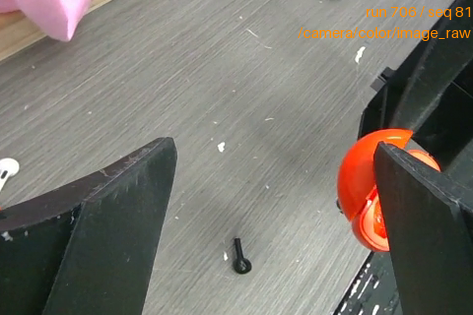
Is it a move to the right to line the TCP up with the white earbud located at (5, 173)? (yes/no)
no
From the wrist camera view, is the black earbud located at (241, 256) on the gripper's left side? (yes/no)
yes
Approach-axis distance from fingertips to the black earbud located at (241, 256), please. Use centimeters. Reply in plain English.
Counting only the direction the gripper points, the black earbud located at (241, 256) is ahead of the jaw tips by 3.4 cm.
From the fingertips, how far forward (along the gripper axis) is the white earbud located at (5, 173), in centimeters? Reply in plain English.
Measured along the approach axis, the fingertips are short of the white earbud located at (5, 173) by 7.5 cm.
